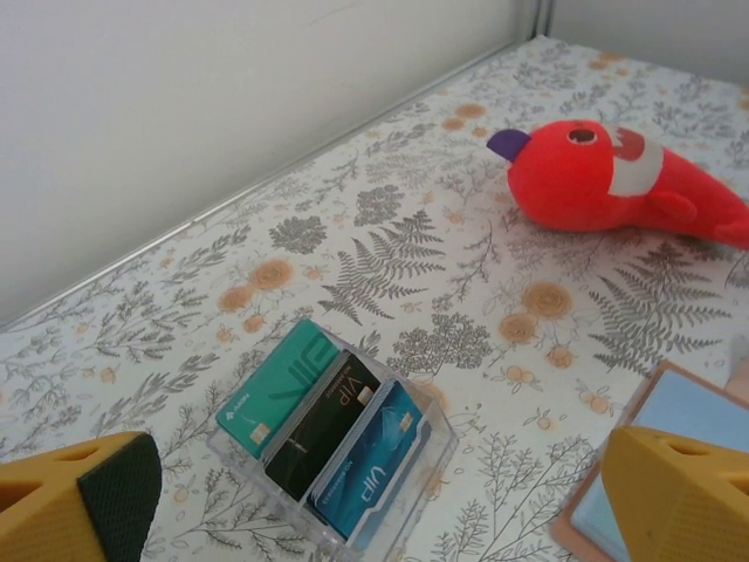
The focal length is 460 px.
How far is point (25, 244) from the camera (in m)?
0.458
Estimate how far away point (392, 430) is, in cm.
28.9
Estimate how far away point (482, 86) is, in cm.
65.8
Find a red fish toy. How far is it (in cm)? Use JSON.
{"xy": [583, 176], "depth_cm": 36.8}
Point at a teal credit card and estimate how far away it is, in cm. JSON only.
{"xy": [263, 403], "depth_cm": 28.3}
